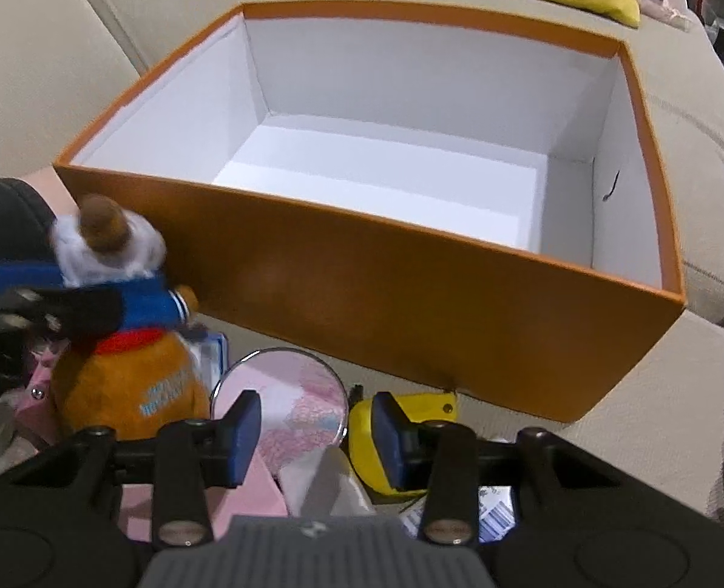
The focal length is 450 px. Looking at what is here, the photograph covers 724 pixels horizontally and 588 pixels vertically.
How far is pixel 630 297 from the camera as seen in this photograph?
0.13 metres

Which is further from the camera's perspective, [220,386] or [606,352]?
[220,386]

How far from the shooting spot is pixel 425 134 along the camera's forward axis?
1.154ft

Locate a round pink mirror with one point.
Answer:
[289,401]

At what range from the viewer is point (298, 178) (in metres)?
0.33

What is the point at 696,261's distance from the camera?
0.28 meters

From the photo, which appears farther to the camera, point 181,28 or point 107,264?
point 181,28

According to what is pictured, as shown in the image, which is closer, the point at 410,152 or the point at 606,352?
the point at 606,352

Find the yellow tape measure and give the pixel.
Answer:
[362, 449]

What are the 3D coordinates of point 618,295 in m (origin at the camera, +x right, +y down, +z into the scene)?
(0.084, 0.001, 0.130)

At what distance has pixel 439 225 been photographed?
11.51 inches

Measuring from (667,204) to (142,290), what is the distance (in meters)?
0.21

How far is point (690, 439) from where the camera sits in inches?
8.07

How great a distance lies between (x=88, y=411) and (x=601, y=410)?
0.829 feet

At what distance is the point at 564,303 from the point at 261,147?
0.29m

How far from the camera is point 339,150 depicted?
0.35 meters

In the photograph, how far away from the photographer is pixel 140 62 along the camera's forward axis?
0.37m

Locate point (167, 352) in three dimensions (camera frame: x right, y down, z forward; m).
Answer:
(-0.077, 0.023, 0.167)

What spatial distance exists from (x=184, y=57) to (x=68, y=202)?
0.430ft
